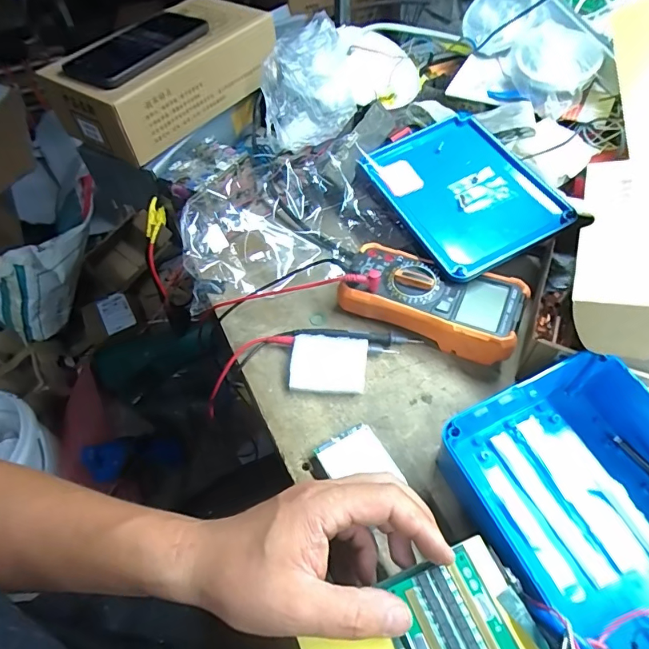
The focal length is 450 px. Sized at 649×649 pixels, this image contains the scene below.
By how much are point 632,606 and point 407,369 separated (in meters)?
0.237

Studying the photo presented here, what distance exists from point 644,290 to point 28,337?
4.270 feet

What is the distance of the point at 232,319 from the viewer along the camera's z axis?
0.477 metres

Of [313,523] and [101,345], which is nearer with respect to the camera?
[313,523]

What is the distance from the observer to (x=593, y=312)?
32.1 centimetres

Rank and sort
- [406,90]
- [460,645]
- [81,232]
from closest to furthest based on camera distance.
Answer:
1. [460,645]
2. [406,90]
3. [81,232]

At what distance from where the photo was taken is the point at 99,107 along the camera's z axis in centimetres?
48.0

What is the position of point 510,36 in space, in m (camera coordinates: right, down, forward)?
(0.259, -0.402, 0.630)

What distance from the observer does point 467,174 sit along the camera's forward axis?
497mm

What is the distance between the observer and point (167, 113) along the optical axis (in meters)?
0.513

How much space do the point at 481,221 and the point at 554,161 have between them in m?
0.165

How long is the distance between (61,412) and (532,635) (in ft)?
4.081

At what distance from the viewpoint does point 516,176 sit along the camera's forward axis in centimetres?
48.8

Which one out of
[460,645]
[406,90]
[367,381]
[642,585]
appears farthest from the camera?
[406,90]

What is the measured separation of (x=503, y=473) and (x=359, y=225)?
0.976 feet

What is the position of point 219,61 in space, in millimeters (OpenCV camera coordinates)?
(-123, -307, 528)

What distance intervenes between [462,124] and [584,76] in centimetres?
16.8

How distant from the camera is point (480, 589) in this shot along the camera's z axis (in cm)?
27.2

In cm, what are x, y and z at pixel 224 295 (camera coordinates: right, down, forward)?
(-10.8, -3.2, 48.9)

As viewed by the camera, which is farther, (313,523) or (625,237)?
(625,237)

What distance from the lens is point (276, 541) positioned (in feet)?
0.854

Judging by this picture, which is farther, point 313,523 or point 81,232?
point 81,232

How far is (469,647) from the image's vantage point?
0.841 ft
